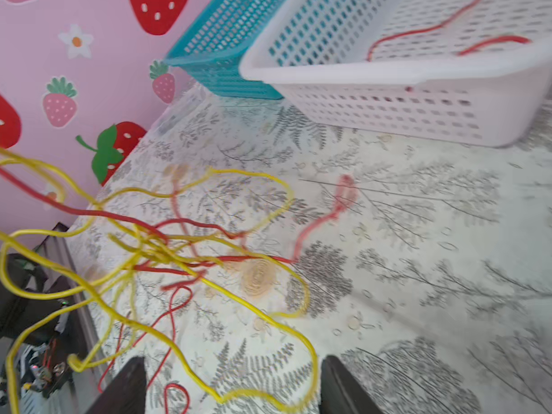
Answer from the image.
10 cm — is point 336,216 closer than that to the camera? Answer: No
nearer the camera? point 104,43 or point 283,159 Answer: Point 283,159
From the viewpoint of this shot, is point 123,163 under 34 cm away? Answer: No
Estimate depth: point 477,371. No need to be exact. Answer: 19 cm
